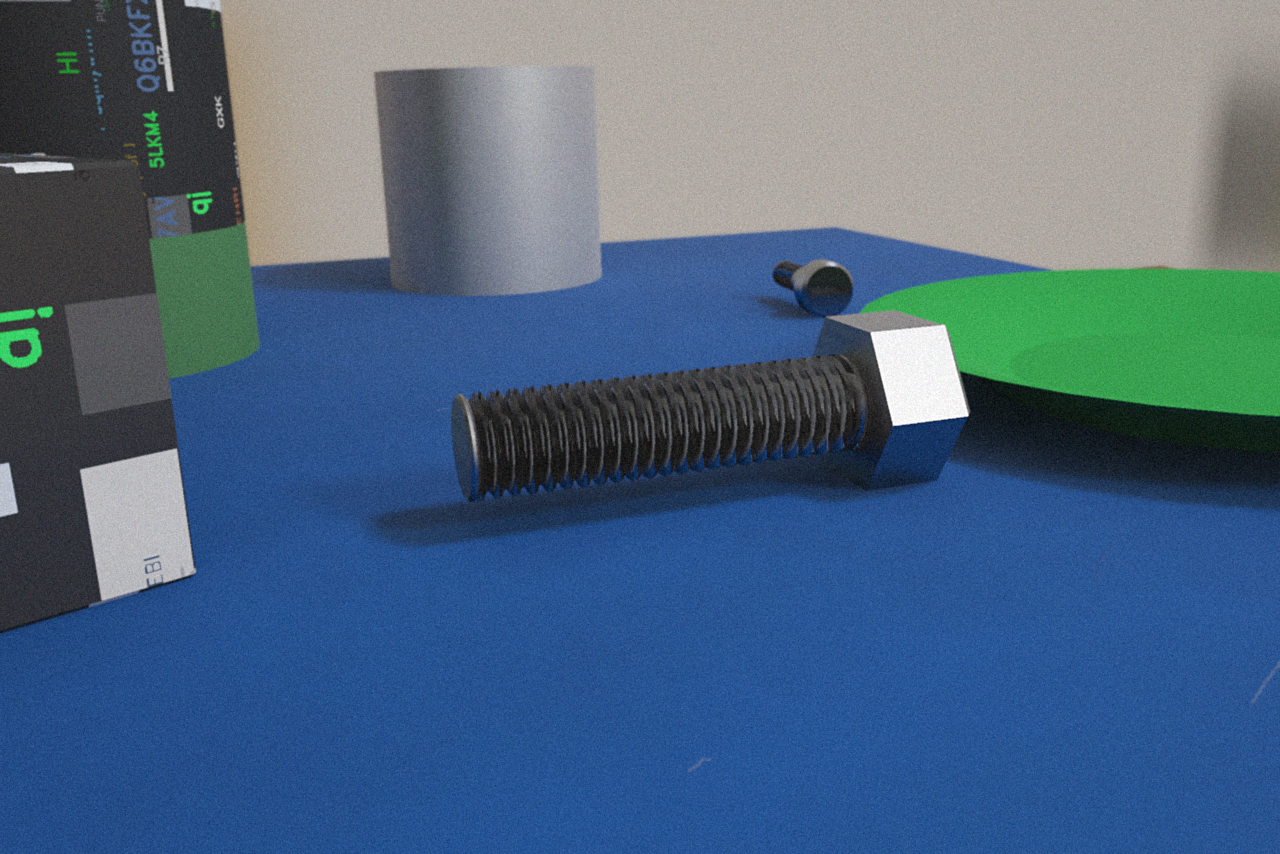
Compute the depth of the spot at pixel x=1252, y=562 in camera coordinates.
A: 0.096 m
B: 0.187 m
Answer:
B
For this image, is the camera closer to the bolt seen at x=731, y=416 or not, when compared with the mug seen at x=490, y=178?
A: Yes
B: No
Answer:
A
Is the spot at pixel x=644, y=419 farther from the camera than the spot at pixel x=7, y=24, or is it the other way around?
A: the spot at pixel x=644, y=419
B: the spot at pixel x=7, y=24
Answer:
B
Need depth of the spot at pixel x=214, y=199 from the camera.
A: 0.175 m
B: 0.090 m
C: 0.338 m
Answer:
C
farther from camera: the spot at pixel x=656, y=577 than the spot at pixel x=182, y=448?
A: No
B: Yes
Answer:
A
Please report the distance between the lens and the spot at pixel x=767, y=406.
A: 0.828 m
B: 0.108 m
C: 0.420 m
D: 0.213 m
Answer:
D
